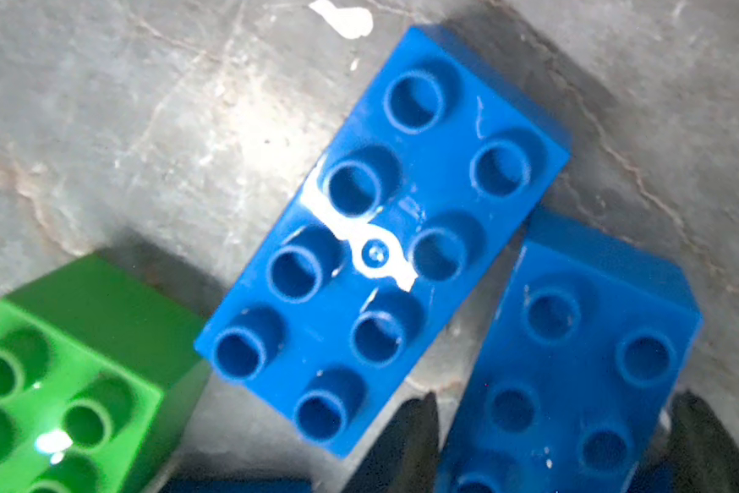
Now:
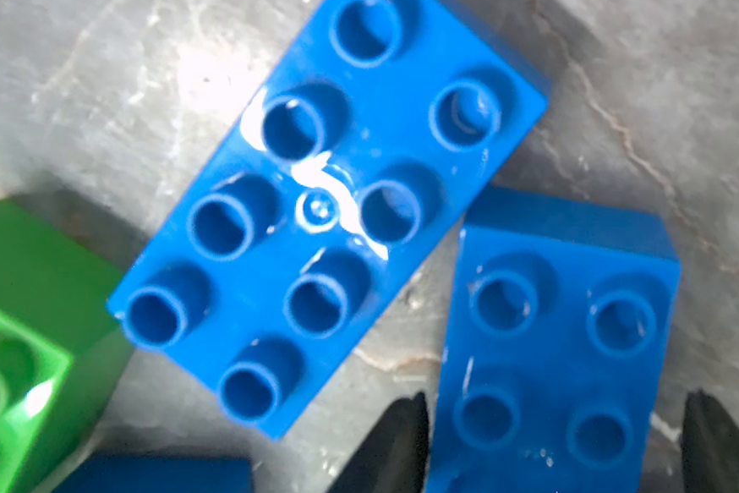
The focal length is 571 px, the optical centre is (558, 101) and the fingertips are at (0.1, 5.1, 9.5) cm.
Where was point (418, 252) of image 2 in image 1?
[462, 289]
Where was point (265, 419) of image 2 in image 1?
[333, 441]
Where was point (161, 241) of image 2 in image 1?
[241, 288]
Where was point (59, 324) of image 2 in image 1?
[150, 363]
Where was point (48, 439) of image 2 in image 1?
[139, 465]
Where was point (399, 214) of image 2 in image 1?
[446, 257]
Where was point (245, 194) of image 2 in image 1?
[314, 245]
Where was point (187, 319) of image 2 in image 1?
[265, 354]
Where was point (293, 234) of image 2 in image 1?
[354, 277]
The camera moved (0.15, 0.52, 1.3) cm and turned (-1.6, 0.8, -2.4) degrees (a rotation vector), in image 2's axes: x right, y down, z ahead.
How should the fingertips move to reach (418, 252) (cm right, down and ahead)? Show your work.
In image 1: (462, 289)
Lens distortion: small
Corrected for the turn = (462, 289) rotated by (1.6, -0.8, 2.4) degrees = (447, 268)
Shift in x = 447 - 418 = 29 px
Pixels from centre = 447 - 558 = -111 px
Depth = (focal length * move right - pixels from centre * move ahead) / shift = (571 * 0.15 - (-111) * 1.3) / 29 = (85.65 - (-144.3)) / 29 = 229.95 / 29 = 7.9 cm
Right of the camera = (x - centre x) * depth / focal length = (418 - 558) * 7.9 / 571 = -1.9 cm
Down from the camera = (y - centre y) * depth / focal length = (252 - 101) * 7.9 / 571 = 2.1 cm
From the fingertips = (right, down, depth) - fingertips = (-1.9, 2.1, 7.9) - (0.1, 5.1, 9.5) = (-2.0, -3.0, -1.6) cm
Between the fingers? no
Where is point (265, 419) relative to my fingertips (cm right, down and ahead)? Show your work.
In image 1: (333, 441)
Lens distortion: small
Corrected for the turn = (333, 441) rotated by (1.6, -0.8, 2.4) degrees = (314, 412)
Shift in x = 314 - 265 = 49 px
Pixels from centre = 314 - 558 = -244 px
Depth = (focal length * move right - pixels from centre * move ahead) / shift = (571 * 0.15 - (-244) * 1.3) / 49 = (85.65 - (-317.2)) / 49 = 402.85 / 49 = 8.2 cm
Right of the camera ~ -4.2 cm
Down from the camera ~ 4.3 cm
From the fingertips = (right, down, depth) - fingertips = (-4.2, 4.3, 8.2) - (0.1, 5.1, 9.5) = (-4.3, -0.8, -1.3) cm
Between the fingers? maybe
